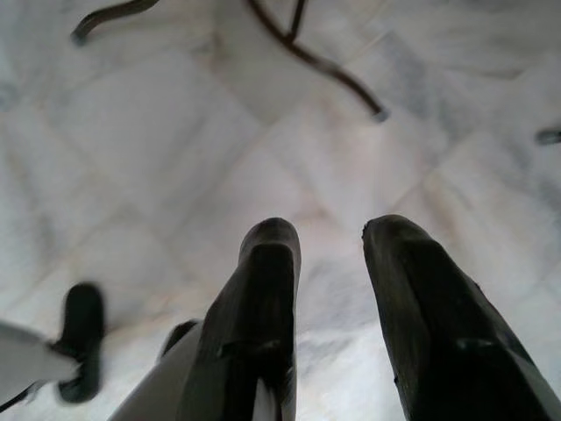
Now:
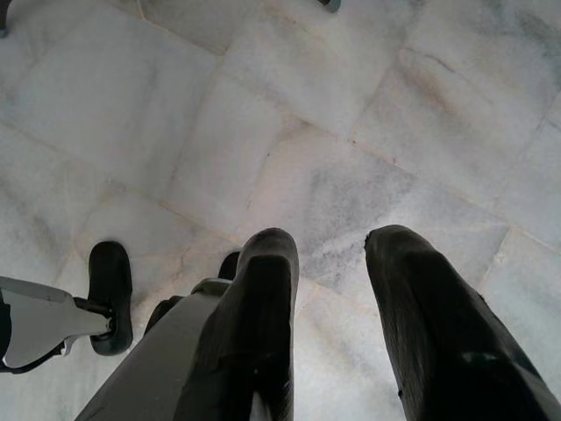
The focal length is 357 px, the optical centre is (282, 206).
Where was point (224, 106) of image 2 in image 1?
[255, 172]
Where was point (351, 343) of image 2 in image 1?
out of view
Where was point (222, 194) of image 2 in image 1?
[225, 252]
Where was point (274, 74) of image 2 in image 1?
[309, 159]
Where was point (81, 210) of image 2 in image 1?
[88, 223]
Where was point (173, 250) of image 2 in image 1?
[160, 291]
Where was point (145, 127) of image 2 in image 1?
[175, 167]
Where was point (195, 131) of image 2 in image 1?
[221, 186]
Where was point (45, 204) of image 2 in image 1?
[55, 207]
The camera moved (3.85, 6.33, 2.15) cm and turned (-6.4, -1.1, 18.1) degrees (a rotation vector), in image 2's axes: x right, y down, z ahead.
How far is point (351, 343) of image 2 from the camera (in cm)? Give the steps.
Match in image 1: out of view, so can't triangulate
Depth by eye ≈ 65.1 cm
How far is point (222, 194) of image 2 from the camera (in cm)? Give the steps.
Match in image 1: (225, 252)
Lens distortion: small
Without the rotation = (225, 252) rotated by (6.4, 1.1, -18.1) degrees = (243, 227)
Disparity in y = 227 - 194 = 33 px
Pixels from centre = 227 - 206 = 21 px
Depth = (focal length · move down - pixels from centre · move ahead) / disparity = (357 · 6.33 - 21 · 2.15) / 33 = (2259.81 - 45.15) / 33 = 2214.66 / 33 = 67.1 cm
